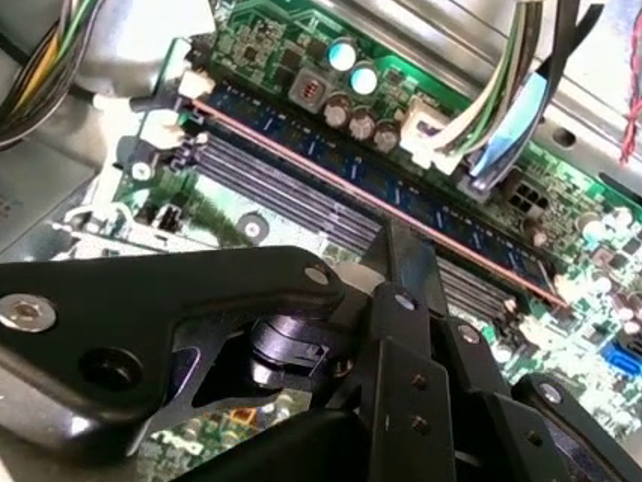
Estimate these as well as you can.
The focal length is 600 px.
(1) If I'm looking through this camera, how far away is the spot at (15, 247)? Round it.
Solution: 18 centimeters, roughly.
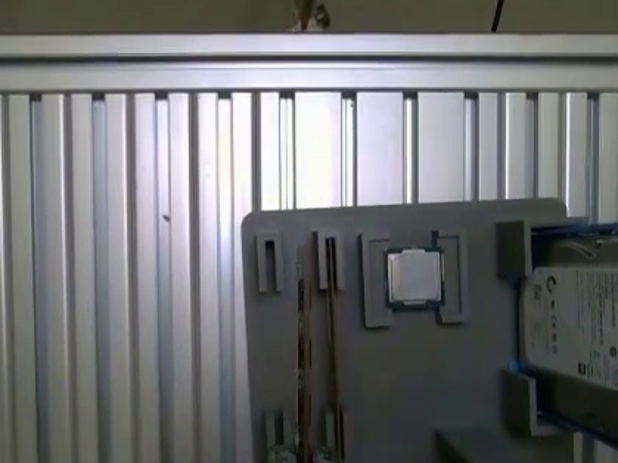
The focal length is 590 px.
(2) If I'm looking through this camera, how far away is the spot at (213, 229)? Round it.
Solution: 36 centimeters, roughly.
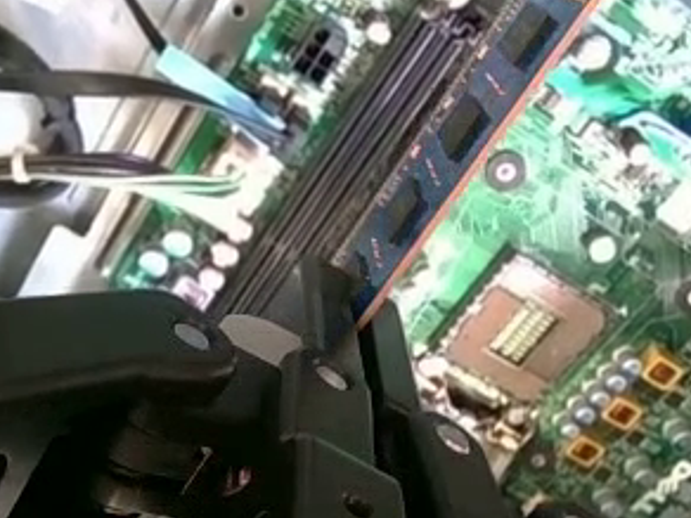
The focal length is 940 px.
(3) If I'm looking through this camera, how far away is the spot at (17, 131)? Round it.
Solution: 27 centimeters, roughly.
